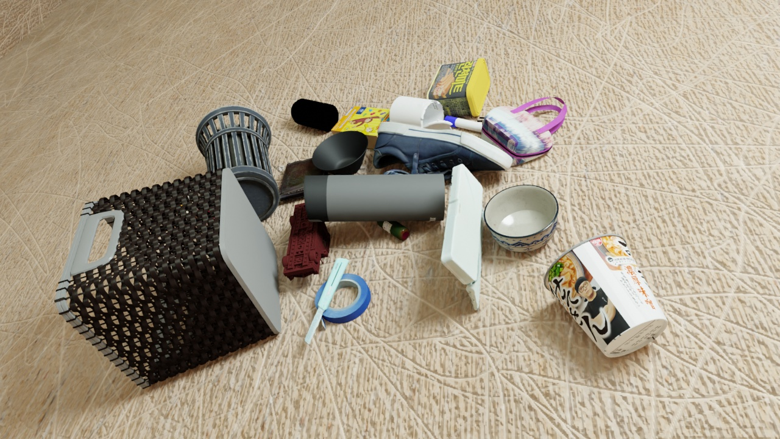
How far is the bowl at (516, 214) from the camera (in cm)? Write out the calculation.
Opposite edges: (483, 218), (557, 218)
Physical size parallel to the image plane ≈ 11.9 cm
Apparent size = 557 - 483 = 74 px
Focal length ≈ 560 px
Depth = focal length · physical size / apparent size = 560 · 11.9 / 74 = 90.1 cm
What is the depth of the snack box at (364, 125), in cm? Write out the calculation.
Opposite edges: (332, 127), (374, 146)
Physical size parallel to the image plane ≈ 10.2 cm
Apparent size = √((374 - 332)² + (146 - 127)²) = 46 px
Depth = focal length · physical size / apparent size = 560 · 10.2 / 46 = 124.2 cm
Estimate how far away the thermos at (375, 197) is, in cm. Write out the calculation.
Opposite edges: (304, 198), (445, 197)
Physical size parallel to the image plane ≈ 24.8 cm
Apparent size = √((445 - 304)² + (198 - 197)²) = 141 px
Depth = focal length · physical size / apparent size = 560 · 24.8 / 141 = 98.5 cm
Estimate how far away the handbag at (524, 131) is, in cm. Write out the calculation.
Opposite edges: (482, 124), (562, 124)
Physical size parallel to the image plane ≈ 15.2 cm
Apparent size = 562 - 482 = 80 px
Depth = focal length · physical size / apparent size = 560 · 15.2 / 80 = 106.4 cm
